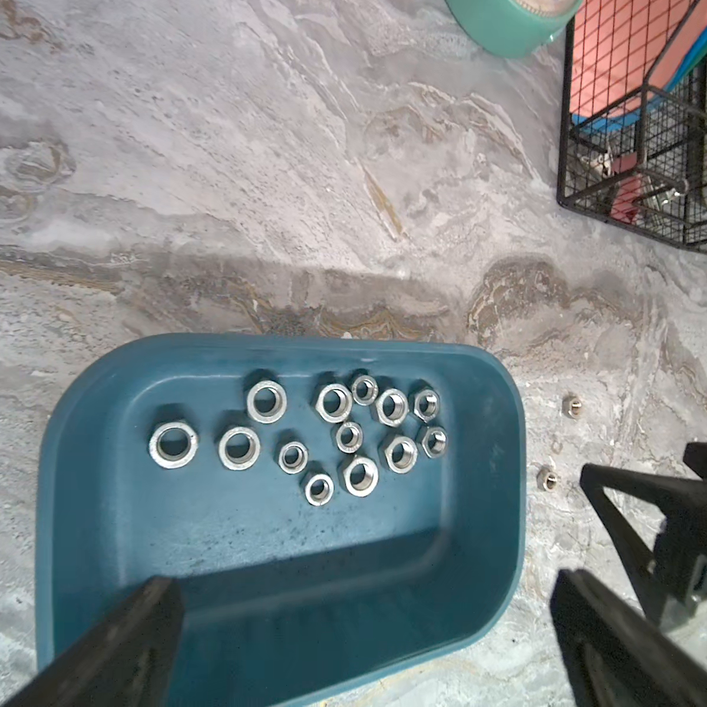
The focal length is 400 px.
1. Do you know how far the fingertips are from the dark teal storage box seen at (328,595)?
181 mm.
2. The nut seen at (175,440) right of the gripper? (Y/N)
N.
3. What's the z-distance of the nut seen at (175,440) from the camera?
221 mm.
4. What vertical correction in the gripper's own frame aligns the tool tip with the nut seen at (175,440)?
48 mm down.
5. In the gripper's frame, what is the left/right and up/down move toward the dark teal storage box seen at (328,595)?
24 mm to the left and 149 mm down.
